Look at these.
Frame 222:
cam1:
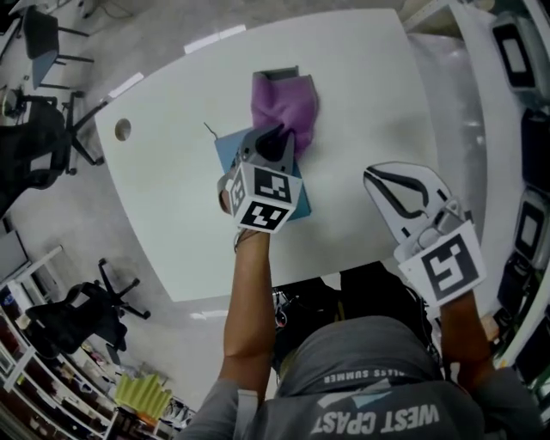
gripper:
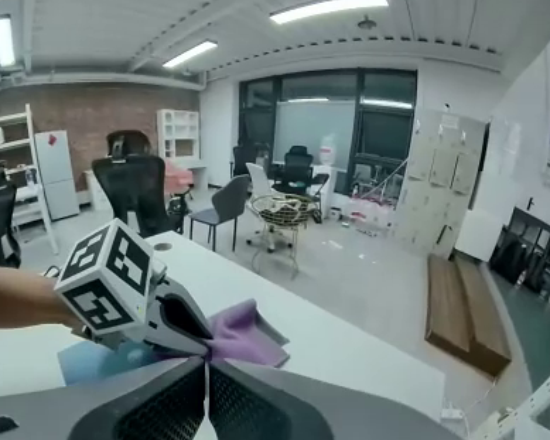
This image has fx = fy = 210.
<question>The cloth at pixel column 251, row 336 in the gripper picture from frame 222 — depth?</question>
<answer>Roughly 0.30 meters.</answer>
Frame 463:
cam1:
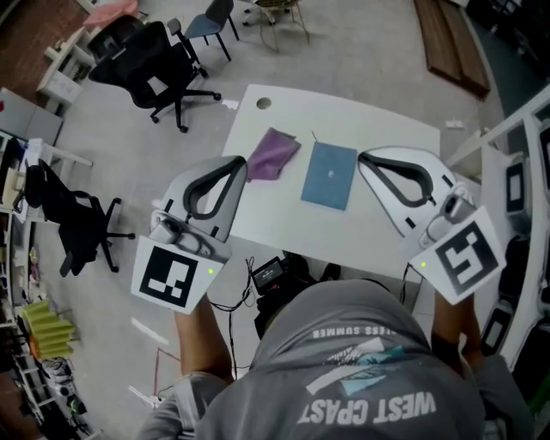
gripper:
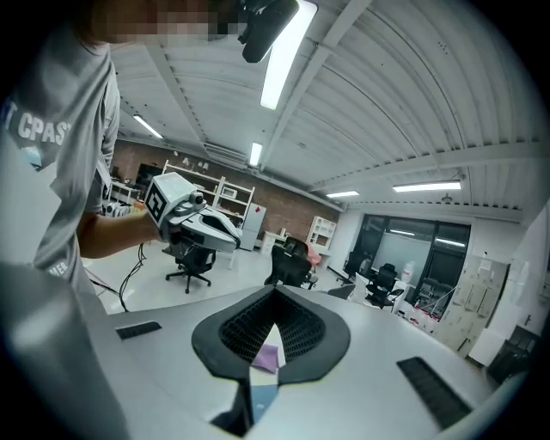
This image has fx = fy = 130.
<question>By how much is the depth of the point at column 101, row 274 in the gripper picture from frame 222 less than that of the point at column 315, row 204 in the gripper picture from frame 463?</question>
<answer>4.83 meters.</answer>
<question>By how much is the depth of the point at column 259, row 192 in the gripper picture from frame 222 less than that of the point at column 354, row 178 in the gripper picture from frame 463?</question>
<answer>0.48 meters.</answer>
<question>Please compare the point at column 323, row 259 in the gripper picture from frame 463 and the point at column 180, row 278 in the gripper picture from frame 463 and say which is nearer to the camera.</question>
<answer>The point at column 180, row 278 in the gripper picture from frame 463.</answer>
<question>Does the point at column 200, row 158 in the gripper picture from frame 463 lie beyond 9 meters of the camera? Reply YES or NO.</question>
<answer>NO.</answer>
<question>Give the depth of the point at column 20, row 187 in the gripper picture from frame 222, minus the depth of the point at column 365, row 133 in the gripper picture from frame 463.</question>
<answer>0.28 meters.</answer>
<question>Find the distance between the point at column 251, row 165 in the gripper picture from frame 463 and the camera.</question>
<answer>Roughly 3.87 meters.</answer>
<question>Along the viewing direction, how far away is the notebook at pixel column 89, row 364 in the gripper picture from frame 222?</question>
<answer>Roughly 0.18 meters.</answer>
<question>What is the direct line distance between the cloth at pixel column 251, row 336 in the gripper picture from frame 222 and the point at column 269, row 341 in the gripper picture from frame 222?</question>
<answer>Roughly 0.04 meters.</answer>
